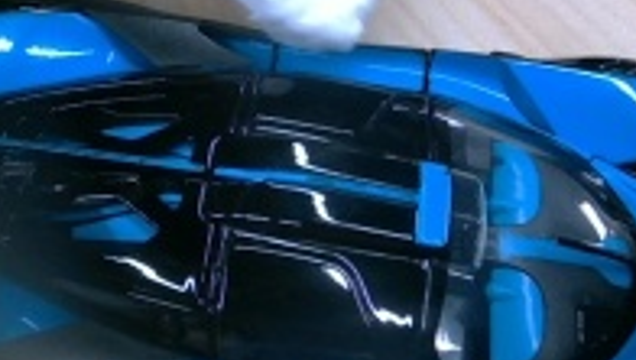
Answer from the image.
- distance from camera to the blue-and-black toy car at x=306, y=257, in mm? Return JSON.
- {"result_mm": 89}
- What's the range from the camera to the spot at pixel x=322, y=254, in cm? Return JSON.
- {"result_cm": 8.9}
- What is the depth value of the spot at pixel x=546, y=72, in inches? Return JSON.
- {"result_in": 4.4}
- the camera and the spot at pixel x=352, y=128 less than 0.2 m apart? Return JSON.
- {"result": true}
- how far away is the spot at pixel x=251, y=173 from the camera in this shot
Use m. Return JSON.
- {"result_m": 0.092}
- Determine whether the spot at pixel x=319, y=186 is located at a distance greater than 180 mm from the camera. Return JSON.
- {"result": false}
